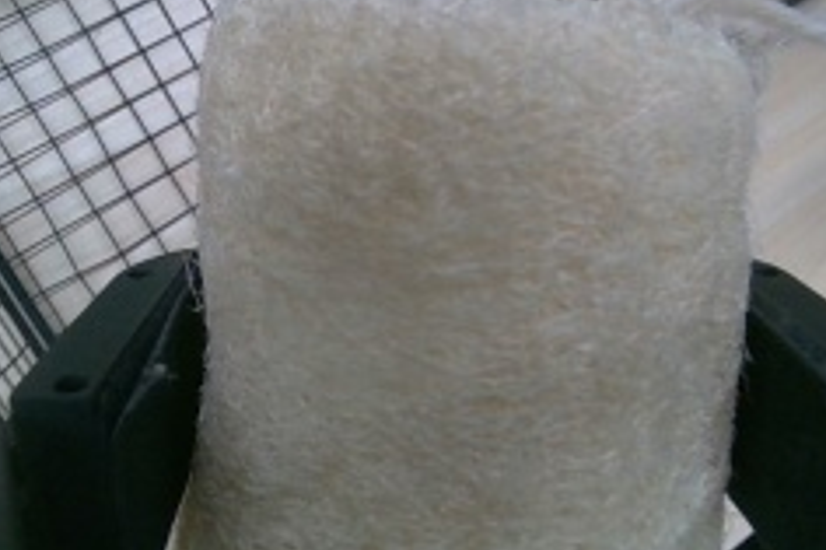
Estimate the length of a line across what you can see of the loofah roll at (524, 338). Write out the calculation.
Real span ≈ 5.6 cm
Endpoints: (209, 320), (740, 351)
Span in pixels = √((740 − 209)² + (351 − 320)²) = 532 px
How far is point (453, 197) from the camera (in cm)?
6.9
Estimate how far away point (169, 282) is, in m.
0.087
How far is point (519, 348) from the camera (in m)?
0.071
